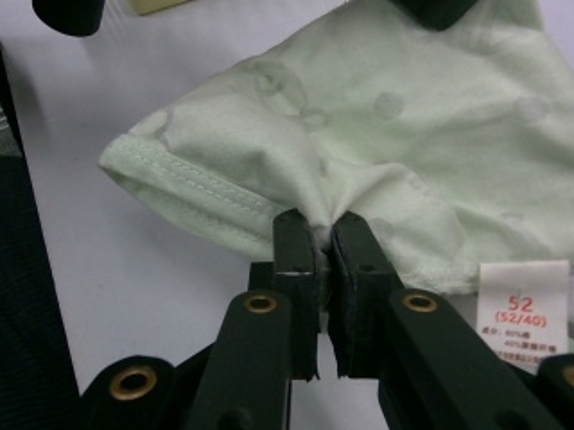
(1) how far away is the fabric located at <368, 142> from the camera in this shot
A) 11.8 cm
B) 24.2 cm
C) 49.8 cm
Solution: A)
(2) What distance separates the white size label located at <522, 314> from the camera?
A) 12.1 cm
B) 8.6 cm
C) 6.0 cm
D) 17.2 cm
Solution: B)
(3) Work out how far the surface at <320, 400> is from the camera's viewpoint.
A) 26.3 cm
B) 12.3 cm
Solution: B)
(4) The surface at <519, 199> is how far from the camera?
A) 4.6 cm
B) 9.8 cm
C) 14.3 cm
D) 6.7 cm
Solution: B)
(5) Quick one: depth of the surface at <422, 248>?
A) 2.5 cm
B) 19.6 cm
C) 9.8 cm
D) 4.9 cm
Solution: C)
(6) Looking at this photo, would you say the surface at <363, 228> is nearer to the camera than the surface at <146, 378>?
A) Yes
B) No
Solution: B)
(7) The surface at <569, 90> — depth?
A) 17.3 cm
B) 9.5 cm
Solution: B)
